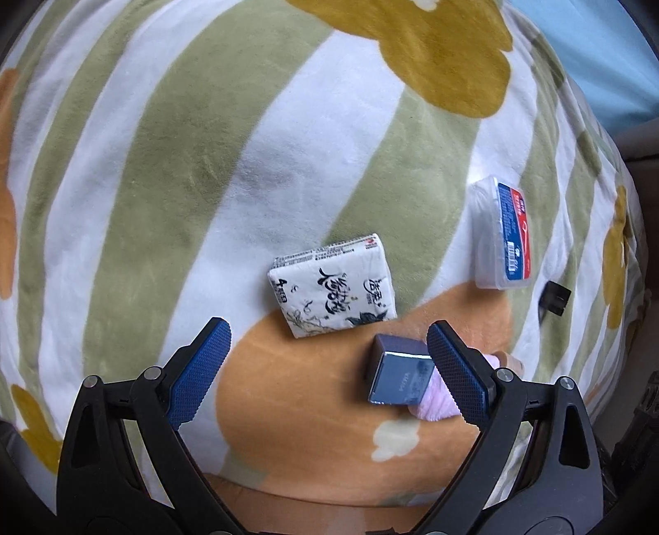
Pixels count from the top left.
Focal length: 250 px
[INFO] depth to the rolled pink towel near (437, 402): 15 centimeters
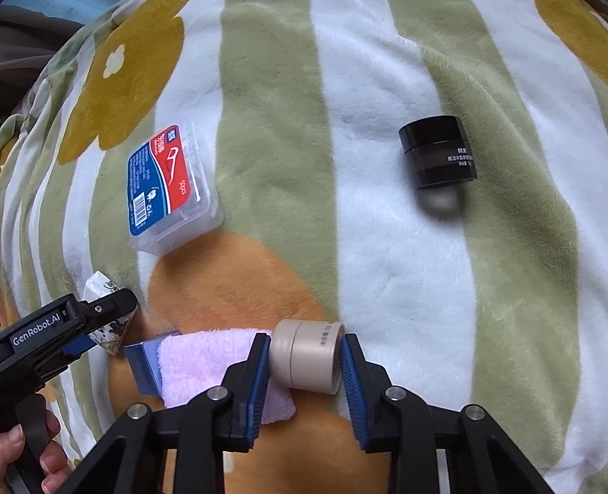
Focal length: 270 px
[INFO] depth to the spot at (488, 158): 11 centimeters
